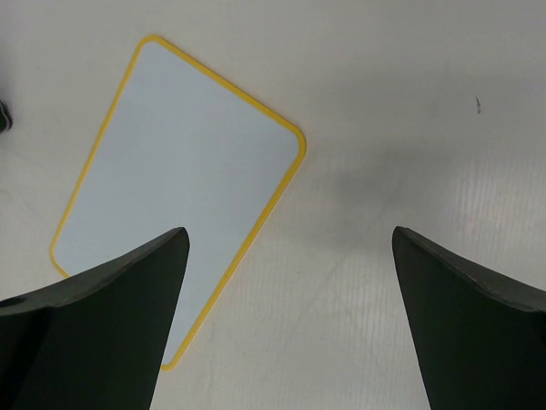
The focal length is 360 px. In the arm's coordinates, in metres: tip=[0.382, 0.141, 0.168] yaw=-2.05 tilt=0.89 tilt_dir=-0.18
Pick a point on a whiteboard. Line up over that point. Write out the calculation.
Whiteboard: pixel (188, 154)
Spot straight below the gripper: (355, 208)
Gap right in the image ~ -0.164 m
Gap up in the image ~ 0.050 m
Image right, in the arm's axes = (cos(yaw), sin(yaw)) = (cos(-2.05), sin(-2.05)) = (-0.461, -0.887)
Image up, in the arm's axes = (-sin(yaw), cos(yaw)) = (0.887, -0.461)
Move = gap right * image right + gap up * image up = -0.164 * (-0.461, -0.887) + 0.050 * (0.887, -0.461) = (0.120, 0.122) m
New position = tip + move = (0.382, 0.141) + (0.120, 0.122) = (0.502, 0.263) m
Length of the move = sqrt(0.120**2 + 0.122**2) = 0.171 m
Lined up before moving (within 0.02 m)? 0.171 >= 0.02, so no
